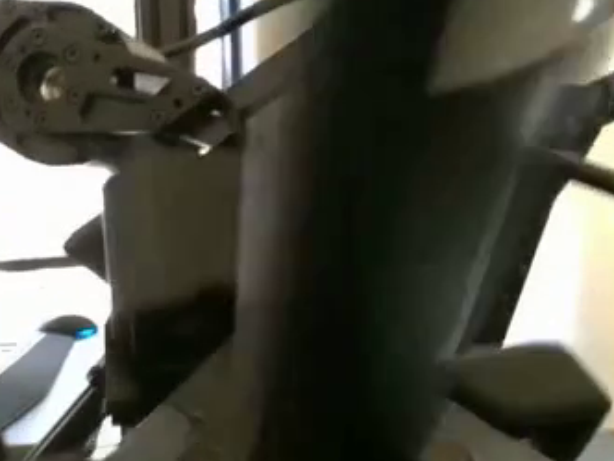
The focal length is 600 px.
[request] Is it more than 40 cm from the camera to pixel (47, 352)? (Y/N)
[reply] Y
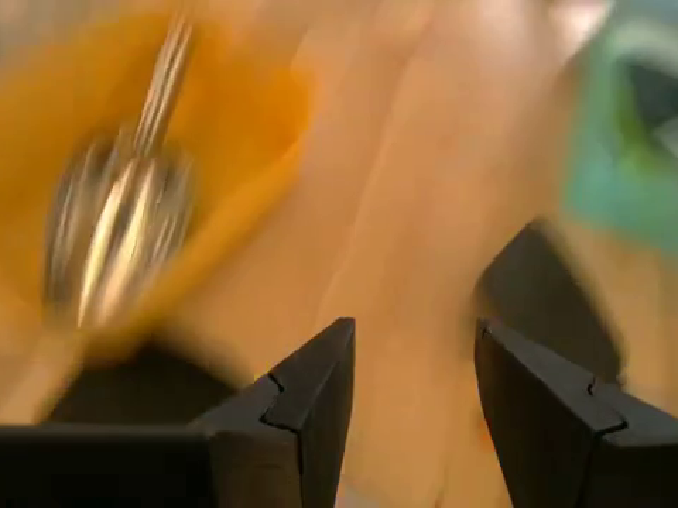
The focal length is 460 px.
[request] Is it more than 37 cm from the camera to the orange tray at (0, 168)? (Y/N)
[reply] N
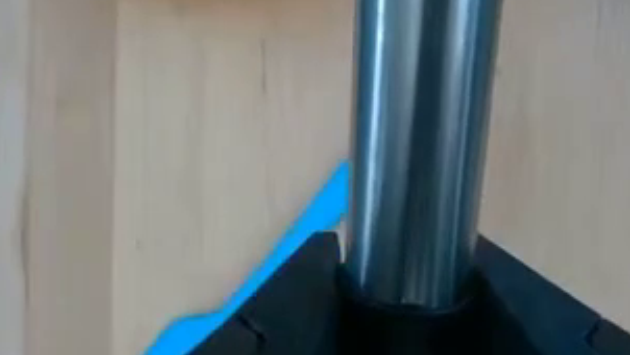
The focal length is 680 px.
[request] Is it more than 20 cm from the camera to the steel handle at (422, 11)? (Y/N)
[reply] N
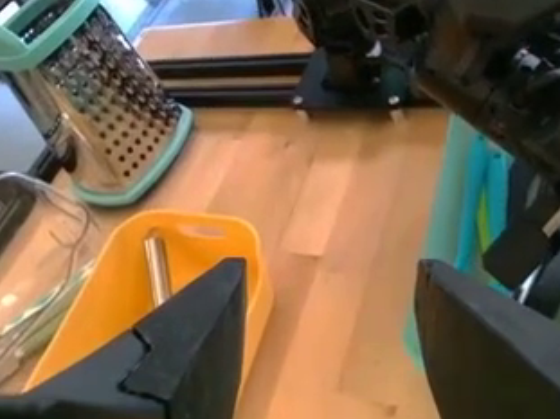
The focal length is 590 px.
[request] Is it more than 30 cm from the camera to pixel (490, 222)? (Y/N)
[reply] Y
